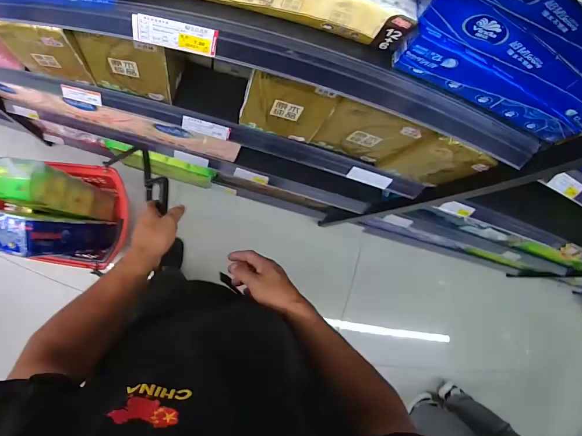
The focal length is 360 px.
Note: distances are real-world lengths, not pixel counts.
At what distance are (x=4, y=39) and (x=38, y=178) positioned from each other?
372mm

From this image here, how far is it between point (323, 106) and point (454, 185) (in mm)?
341

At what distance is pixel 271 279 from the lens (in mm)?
542

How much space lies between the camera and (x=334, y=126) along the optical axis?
0.600 m

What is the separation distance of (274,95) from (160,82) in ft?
0.664

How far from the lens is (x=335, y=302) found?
75.10 inches

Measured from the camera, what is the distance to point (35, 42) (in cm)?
41.7

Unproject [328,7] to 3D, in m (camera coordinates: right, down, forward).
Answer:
(0.051, -0.214, 0.331)

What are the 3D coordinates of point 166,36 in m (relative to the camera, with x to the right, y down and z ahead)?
(-0.133, -0.205, 0.351)

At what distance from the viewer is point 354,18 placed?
341mm

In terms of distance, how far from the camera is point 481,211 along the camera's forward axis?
2.519 feet

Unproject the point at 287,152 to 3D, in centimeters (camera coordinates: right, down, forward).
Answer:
(-0.5, -12.8, 70.3)

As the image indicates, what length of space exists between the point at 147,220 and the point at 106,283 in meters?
0.145

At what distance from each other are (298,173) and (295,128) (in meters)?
0.375

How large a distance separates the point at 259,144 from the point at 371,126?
232mm

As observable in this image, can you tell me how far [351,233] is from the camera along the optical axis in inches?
57.80

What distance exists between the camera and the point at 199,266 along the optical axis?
7.037 ft

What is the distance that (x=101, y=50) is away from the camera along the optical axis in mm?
461
